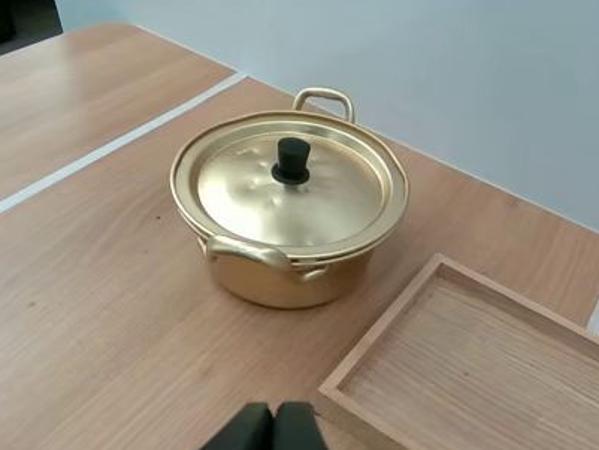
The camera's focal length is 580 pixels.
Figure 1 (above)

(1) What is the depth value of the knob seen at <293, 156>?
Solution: 398mm.
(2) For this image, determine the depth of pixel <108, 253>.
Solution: 455mm.
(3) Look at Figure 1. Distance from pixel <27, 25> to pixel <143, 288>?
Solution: 2148mm.
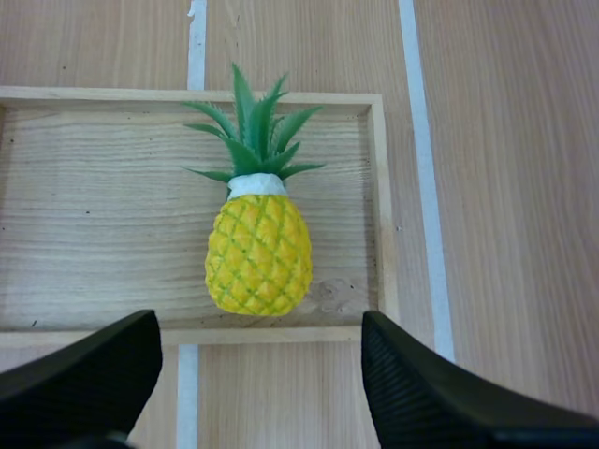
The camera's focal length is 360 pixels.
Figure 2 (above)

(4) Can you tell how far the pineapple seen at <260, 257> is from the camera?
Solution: 174mm.
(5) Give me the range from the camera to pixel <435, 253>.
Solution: 247mm.
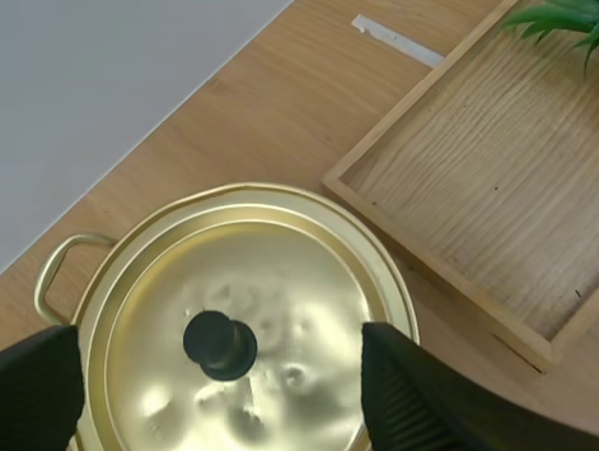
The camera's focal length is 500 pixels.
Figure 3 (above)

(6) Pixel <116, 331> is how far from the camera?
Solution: 243mm.
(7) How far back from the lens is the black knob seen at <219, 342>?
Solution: 200mm.
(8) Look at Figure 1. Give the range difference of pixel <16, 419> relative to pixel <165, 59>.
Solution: -351mm.
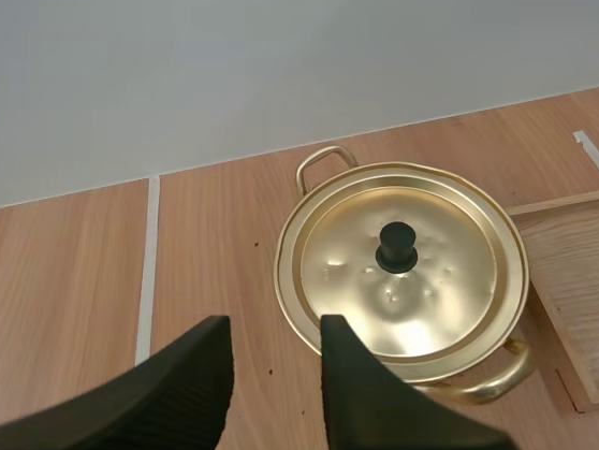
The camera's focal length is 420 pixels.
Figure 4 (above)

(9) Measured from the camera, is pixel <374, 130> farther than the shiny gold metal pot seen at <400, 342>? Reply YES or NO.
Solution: YES.
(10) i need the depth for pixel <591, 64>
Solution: 418mm.
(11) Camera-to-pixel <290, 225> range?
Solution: 310mm.
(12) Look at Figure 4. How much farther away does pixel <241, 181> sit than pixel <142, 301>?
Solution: 66mm.
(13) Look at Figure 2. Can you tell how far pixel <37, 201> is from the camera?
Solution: 229mm.
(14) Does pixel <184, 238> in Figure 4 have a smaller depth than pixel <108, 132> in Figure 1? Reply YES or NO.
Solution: YES.
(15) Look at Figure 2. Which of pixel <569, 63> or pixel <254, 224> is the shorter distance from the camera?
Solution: Pixel <254, 224>.
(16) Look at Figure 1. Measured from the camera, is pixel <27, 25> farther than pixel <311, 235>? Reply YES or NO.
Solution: YES.
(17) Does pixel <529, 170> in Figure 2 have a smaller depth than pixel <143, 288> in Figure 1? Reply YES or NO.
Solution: YES.
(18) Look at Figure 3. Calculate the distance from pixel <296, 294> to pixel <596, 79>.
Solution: 239mm.
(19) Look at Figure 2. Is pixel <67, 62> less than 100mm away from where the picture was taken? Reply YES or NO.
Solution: NO.
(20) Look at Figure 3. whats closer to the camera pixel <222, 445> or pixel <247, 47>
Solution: Pixel <222, 445>.
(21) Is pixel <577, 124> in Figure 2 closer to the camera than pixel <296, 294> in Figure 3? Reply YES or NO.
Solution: NO.
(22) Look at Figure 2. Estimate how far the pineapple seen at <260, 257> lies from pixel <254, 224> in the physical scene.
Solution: 17mm.
